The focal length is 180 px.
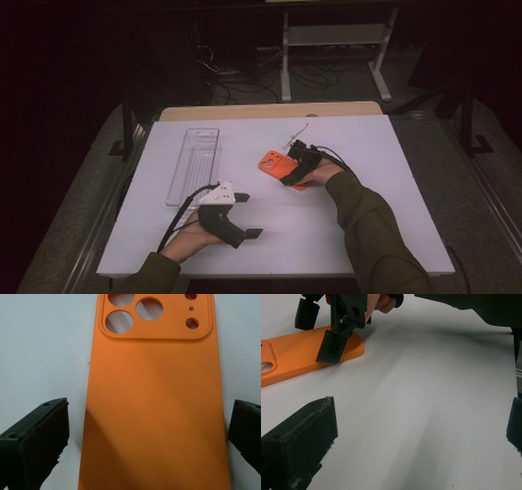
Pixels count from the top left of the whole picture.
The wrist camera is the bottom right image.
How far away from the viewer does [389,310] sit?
0.844 ft

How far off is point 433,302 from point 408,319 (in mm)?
99

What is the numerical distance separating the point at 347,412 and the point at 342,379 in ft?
0.16

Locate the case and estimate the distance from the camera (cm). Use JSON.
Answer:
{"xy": [282, 358], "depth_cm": 21.9}

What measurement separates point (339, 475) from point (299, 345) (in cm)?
17.4

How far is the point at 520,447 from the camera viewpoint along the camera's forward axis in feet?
0.24

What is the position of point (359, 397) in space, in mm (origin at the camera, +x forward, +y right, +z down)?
(203, -35, 6)

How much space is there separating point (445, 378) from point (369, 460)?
13.9 centimetres

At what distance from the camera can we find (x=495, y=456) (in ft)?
0.54

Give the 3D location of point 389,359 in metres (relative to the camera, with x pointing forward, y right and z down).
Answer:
(0.248, -0.002, -0.045)

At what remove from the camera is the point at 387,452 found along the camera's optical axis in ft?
0.54

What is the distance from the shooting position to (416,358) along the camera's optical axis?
0.25m

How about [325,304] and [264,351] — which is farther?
[325,304]

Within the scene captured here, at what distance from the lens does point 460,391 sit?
21.6cm

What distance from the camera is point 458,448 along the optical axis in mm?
169

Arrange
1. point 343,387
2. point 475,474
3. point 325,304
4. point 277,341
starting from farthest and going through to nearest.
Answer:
point 325,304, point 277,341, point 343,387, point 475,474

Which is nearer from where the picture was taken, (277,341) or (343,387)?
(343,387)

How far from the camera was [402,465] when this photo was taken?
0.16 m
